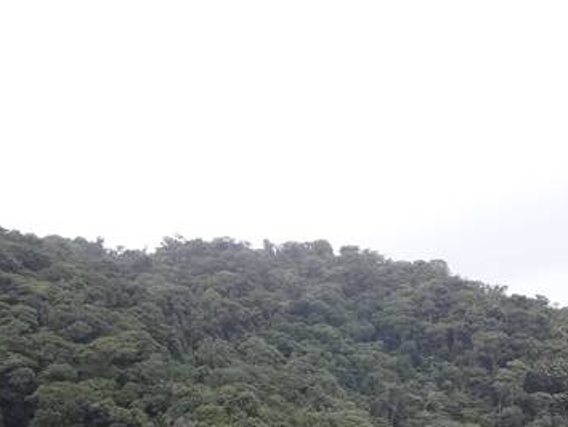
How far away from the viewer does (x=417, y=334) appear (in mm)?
54102

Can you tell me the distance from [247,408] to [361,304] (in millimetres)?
28203

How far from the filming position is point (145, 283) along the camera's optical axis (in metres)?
53.6

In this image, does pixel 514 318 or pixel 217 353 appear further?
pixel 514 318

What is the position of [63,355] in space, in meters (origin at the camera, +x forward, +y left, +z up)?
(35.36, 10.20, -6.68)

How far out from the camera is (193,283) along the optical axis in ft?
190

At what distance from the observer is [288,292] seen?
6242 cm

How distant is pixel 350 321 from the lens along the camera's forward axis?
57379 mm

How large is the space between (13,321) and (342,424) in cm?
1649

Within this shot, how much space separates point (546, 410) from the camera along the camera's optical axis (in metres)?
40.6

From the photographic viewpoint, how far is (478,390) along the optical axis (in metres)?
44.7

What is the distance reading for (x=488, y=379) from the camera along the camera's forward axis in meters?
45.0

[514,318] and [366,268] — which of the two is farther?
[366,268]

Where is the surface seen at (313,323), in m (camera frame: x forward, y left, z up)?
(55.89, -2.25, -8.29)

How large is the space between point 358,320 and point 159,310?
61.5 ft

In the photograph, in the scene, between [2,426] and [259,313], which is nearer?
[2,426]

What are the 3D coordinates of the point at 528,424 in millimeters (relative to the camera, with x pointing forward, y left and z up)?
(39661, -13545, -11635)

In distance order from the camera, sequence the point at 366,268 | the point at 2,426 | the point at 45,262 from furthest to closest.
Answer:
1. the point at 366,268
2. the point at 45,262
3. the point at 2,426

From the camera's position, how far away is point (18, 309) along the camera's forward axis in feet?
125

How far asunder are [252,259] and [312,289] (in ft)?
37.1

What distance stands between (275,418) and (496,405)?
52.4ft

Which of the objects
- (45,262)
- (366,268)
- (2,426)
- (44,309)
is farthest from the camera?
(366,268)

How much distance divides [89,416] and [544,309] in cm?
3402
